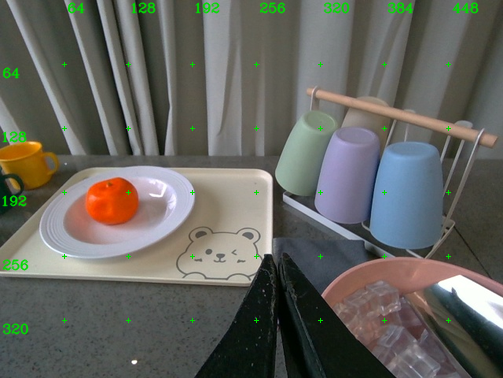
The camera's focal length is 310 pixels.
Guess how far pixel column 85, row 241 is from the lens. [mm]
437
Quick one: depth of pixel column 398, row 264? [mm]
280
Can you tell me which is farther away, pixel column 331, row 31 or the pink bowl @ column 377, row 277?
pixel column 331, row 31
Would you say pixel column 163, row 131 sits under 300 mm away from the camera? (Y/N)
N
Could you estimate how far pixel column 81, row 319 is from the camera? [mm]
343
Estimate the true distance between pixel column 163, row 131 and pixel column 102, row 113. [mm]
123
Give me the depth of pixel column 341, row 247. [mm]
406
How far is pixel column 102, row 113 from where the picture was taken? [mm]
626
